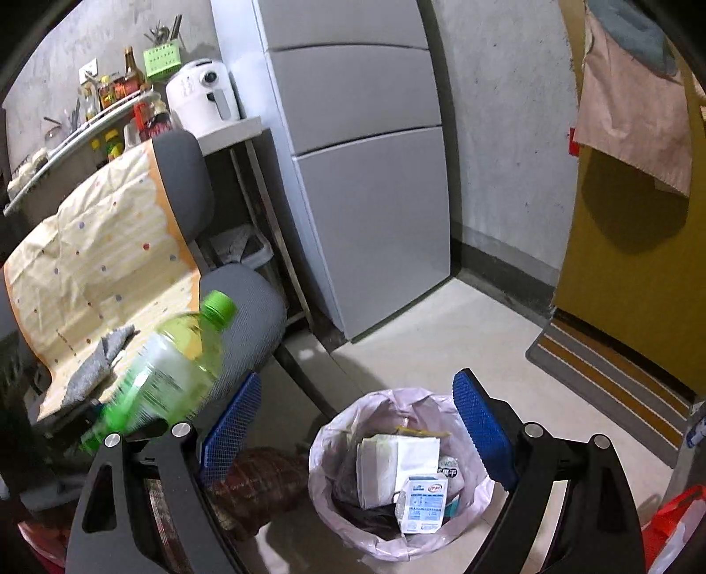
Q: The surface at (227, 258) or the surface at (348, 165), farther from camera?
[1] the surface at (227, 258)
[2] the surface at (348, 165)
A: 1
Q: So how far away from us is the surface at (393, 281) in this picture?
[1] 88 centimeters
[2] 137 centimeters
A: 1
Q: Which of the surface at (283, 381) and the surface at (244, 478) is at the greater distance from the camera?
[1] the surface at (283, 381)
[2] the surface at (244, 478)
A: 1
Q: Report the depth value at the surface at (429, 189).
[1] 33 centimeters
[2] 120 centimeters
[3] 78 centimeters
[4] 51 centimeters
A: 3
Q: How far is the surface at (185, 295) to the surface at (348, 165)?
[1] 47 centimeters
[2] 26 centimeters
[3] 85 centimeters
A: 1
